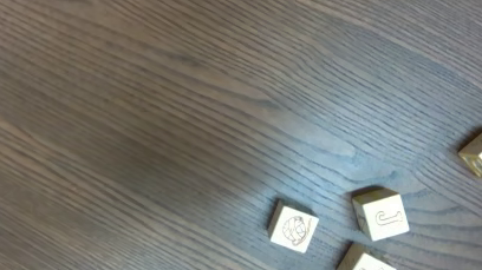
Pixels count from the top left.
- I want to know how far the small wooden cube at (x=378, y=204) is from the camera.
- roughly 11.4 in
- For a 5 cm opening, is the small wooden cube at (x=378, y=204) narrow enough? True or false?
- true
